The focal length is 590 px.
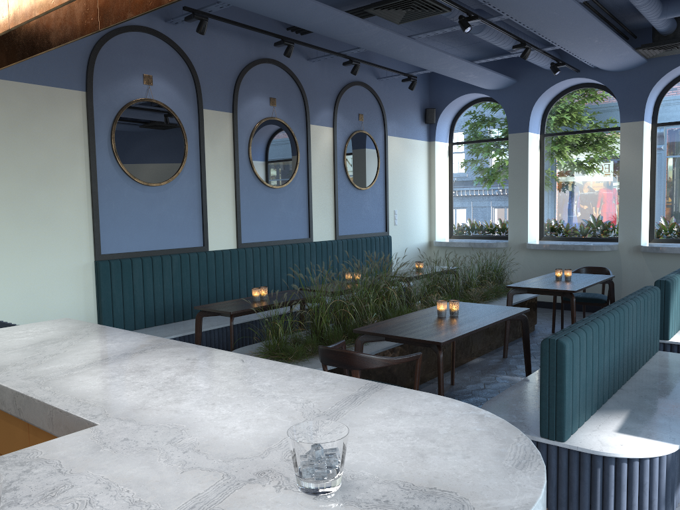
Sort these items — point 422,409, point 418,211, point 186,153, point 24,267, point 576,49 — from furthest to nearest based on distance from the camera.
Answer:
point 418,211
point 576,49
point 186,153
point 24,267
point 422,409

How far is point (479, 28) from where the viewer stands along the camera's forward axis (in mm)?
6651

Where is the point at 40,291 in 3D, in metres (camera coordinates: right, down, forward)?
(-2.57, 0.32, 5.06)

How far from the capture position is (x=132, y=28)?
5.61 metres

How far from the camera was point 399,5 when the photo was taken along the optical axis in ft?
18.2

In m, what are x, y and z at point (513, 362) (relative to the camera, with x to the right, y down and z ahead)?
(1.75, 1.09, 5.93)

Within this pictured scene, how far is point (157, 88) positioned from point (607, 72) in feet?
20.0

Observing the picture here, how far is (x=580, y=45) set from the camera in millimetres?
6707

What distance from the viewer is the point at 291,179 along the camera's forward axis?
7.39 m

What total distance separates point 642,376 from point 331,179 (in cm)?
501

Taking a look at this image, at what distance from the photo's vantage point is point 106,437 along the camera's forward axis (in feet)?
4.26

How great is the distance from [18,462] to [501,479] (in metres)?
0.94

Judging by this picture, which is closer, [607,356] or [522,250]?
[607,356]

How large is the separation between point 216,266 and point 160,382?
15.8 ft

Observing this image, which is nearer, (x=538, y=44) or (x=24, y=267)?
(x=24, y=267)

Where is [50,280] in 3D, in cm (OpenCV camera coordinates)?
(-251, 22, 512)

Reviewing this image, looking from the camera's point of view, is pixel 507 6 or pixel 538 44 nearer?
pixel 507 6

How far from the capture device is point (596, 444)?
9.17ft

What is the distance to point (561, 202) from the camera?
9219 millimetres

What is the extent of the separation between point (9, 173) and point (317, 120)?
3.97 meters

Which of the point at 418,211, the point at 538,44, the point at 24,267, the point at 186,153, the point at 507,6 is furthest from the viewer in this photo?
the point at 418,211

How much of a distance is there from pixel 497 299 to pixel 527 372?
2.24 metres

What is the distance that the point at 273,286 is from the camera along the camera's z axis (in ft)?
23.4
